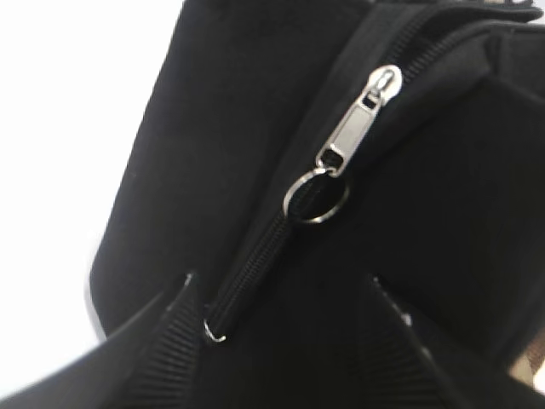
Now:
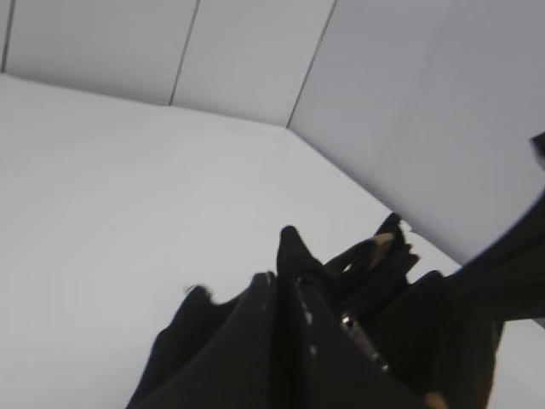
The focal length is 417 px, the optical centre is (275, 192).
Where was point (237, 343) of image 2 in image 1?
on the gripper
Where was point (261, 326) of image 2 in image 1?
on the gripper
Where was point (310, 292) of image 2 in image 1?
on the gripper
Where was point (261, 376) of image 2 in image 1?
on the gripper
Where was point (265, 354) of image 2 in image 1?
on the gripper
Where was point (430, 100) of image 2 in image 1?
out of view
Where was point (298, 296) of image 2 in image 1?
on the gripper
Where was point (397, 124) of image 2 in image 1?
out of view
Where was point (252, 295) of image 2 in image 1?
on the gripper
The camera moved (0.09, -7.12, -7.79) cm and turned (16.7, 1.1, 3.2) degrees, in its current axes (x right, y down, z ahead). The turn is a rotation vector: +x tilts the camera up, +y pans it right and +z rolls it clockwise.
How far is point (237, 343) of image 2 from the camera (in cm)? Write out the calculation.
In image 1: it moves with the camera, so can't triangulate
Estimated depth ~ 8.1 cm
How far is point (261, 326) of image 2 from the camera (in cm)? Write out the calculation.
In image 1: it moves with the camera, so can't triangulate
Estimated depth ~ 8.7 cm
